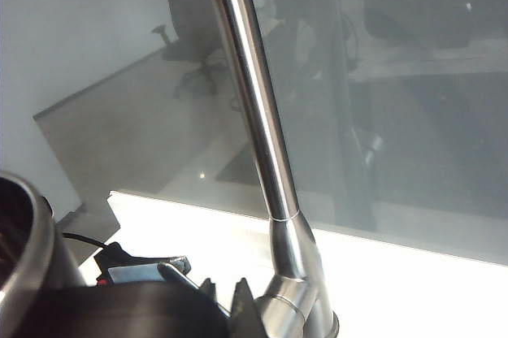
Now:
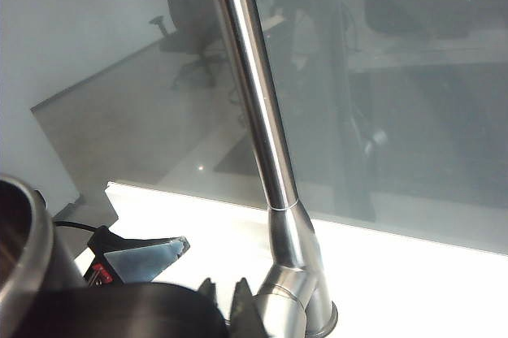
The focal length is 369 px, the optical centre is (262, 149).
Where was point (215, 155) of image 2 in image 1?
[216, 164]
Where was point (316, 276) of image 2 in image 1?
[317, 287]
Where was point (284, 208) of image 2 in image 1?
[285, 219]
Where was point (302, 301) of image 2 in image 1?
[304, 312]
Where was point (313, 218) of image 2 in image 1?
[313, 229]
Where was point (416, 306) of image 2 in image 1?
[418, 318]
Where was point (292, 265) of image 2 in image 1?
[293, 275]
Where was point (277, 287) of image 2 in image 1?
[278, 297]
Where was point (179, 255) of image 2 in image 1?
moved
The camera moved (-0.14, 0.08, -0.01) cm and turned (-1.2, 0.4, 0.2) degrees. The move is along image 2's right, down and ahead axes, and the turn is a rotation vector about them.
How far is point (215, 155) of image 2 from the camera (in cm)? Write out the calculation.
In image 1: (216, 164)
Lens distortion: small
Corrected for the turn = (216, 164) rotated by (1.2, -0.4, -0.2) degrees = (213, 156)
Parallax in x = 213 - 215 = -2 px, too small to triangulate
Depth by eye ≈ 39.7 cm
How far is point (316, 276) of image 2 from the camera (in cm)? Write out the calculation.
In image 1: (317, 287)
Lens distortion: small
Corrected for the turn = (317, 287) rotated by (1.2, -0.4, -0.2) degrees = (314, 278)
Parallax in x = 314 - 316 = -2 px, too small to triangulate
Depth by eye ≈ 29.5 cm
